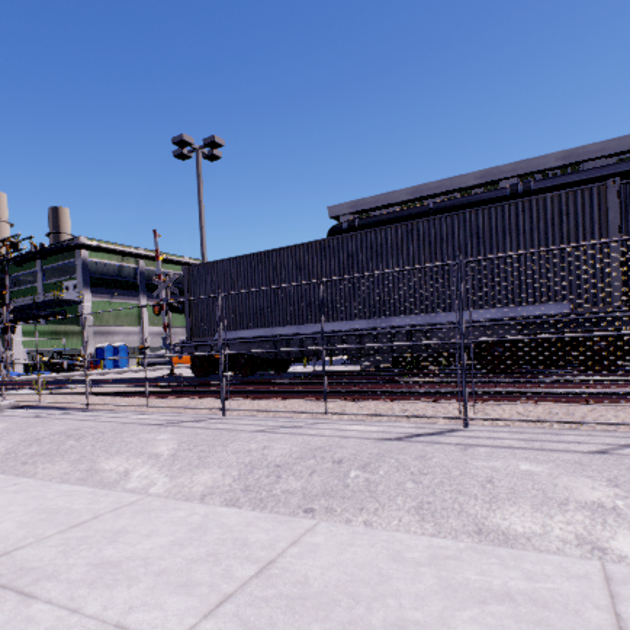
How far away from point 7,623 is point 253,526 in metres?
1.25

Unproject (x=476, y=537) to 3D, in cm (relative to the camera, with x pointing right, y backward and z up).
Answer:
(116, -328, -161)

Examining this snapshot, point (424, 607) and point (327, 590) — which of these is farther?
point (327, 590)

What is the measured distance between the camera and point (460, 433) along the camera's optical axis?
5831 millimetres

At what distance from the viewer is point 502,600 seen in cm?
173

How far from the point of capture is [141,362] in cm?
5639

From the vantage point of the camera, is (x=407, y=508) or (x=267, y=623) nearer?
(x=267, y=623)

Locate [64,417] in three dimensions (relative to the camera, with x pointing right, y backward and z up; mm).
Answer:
(-5216, -9162, -2145)

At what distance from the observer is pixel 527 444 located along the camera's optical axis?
505 centimetres

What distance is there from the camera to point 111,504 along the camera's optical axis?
3003 millimetres

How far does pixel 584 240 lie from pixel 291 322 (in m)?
7.52

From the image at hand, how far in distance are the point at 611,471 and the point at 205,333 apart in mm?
13243

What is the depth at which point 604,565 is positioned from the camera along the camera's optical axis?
2.00 metres

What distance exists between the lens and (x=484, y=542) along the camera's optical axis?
3225mm

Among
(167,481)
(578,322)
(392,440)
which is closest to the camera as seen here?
(167,481)

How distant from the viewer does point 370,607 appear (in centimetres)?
169

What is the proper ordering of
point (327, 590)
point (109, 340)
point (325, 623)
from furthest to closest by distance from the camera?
point (109, 340) → point (327, 590) → point (325, 623)

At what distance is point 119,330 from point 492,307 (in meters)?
51.7

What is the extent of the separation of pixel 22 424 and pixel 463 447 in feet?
26.8

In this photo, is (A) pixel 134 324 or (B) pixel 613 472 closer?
(B) pixel 613 472

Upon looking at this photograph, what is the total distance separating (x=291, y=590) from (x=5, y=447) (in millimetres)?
7233

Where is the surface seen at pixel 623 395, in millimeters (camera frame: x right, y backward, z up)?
(4092, -6408, -1112)

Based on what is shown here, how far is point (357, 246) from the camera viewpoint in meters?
13.0
